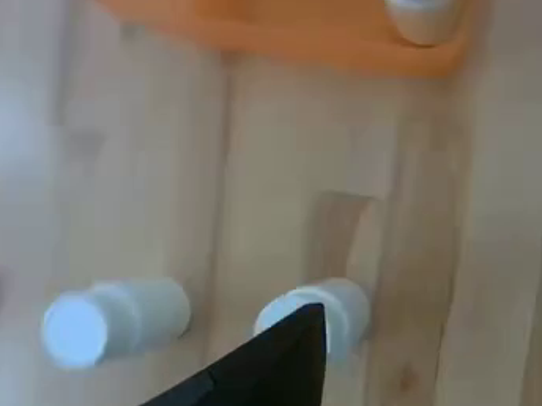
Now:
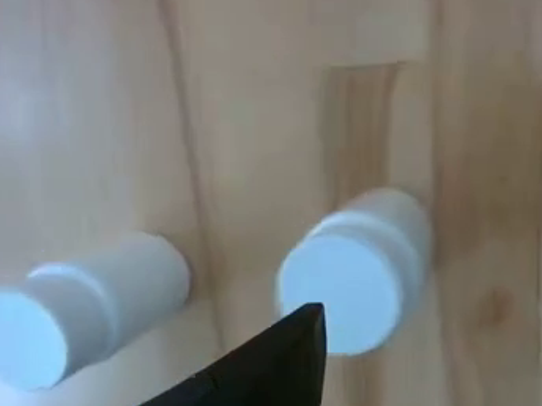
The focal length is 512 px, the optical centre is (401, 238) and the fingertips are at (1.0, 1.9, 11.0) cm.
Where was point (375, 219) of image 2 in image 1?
[328, 297]
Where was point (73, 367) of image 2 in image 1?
[106, 355]
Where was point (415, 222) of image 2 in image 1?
[358, 305]
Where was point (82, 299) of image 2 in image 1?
[123, 310]
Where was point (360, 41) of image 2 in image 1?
[345, 179]
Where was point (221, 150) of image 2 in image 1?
[236, 231]
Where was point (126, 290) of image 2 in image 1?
[149, 313]
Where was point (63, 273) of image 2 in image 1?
[114, 290]
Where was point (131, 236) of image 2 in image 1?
[159, 277]
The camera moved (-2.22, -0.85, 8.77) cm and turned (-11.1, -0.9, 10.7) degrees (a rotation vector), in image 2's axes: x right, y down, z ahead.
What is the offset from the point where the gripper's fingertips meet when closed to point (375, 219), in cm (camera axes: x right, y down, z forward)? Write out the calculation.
In image 1: (328, 297)
Lens distortion: small
Corrected for the turn = (328, 297) rotated by (11.1, 0.9, -10.7) degrees = (339, 210)
Disparity in x = 339 − 375 = -36 px
Pixels from centre = 339 − 401 = -62 px
Depth = (focal length × move right − pixels from centre × move ahead) ÷ disparity = (512 × (-2.22) − (-62) × 8.77) ÷ (-36) = (-1136.64 − (-543.74)) ÷ (-36) = -592.9 ÷ (-36) = 16.5 cm
Right of the camera = (x − centre x) × depth ÷ focal length = (375 − 401) × 16.5 ÷ 512 = -0.8 cm
Down from the camera = (y − centre y) × depth ÷ focal length = (219 − 238) × 16.5 ÷ 512 = -0.6 cm
From the fingertips = (right, down, depth) − fingertips = (-0.8, -0.6, 16.5) − (1.0, 1.9, 11.0) = (-1.8, -2.5, 5.5) cm
Between the fingers? no
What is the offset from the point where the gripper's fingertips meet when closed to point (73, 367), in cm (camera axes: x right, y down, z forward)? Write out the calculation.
In image 1: (106, 355)
Lens distortion: small
Corrected for the turn = (106, 355) rotated by (11.1, 0.9, -10.7) degrees = (143, 303)
Disparity in x = 143 − 73 = 70 px
Pixels from centre = 143 − 401 = -258 px
Depth = (focal length × move right − pixels from centre × move ahead) ÷ disparity = (512 × (-2.22) − (-258) × 8.77) ÷ 70 = (-1136.64 − (-2262.66)) ÷ 70 = 1126.02 ÷ 70 = 16.1 cm
Right of the camera ≈ -10.5 cm
Down from the camera ≈ 4.1 cm
From the fingertips = (right, down, depth) − fingertips = (-10.5, 4.1, 16.1) − (1.0, 1.9, 11.0) = (-11.5, 2.2, 5.1) cm
Between the fingers? no
